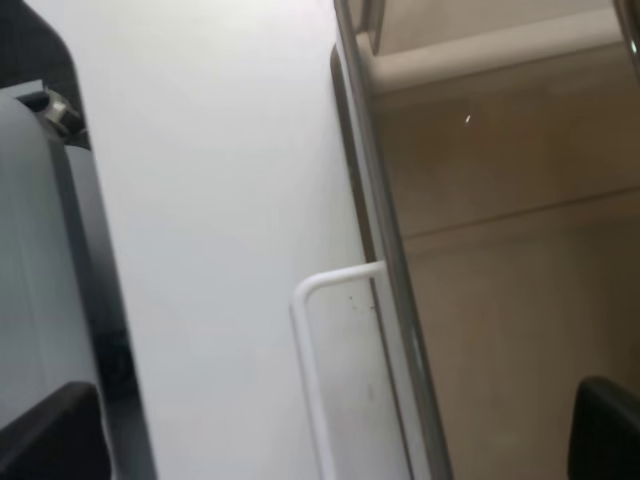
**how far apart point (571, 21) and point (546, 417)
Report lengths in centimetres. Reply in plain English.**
approx 17.7 cm

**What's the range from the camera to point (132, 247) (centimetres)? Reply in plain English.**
28.4 cm or so.

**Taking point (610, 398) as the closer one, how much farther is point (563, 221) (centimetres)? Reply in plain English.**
16.6 cm farther.

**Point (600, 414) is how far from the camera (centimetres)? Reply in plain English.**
It's 10.9 cm away.

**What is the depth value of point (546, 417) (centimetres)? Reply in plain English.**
27.0 cm or so.

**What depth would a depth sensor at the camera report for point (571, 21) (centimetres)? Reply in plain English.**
The depth is 27.6 cm.

